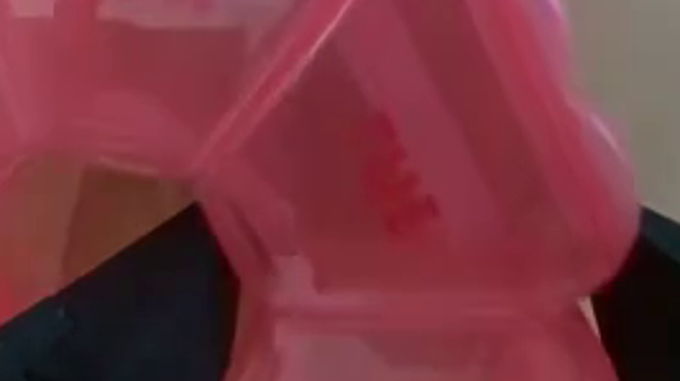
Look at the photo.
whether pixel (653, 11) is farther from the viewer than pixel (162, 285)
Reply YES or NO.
YES
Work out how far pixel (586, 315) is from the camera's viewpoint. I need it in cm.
9.7
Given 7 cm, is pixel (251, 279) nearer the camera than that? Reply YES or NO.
NO
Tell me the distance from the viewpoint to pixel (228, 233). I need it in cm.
9.5
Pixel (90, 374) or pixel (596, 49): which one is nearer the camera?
pixel (90, 374)
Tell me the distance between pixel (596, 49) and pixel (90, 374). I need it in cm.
7.3
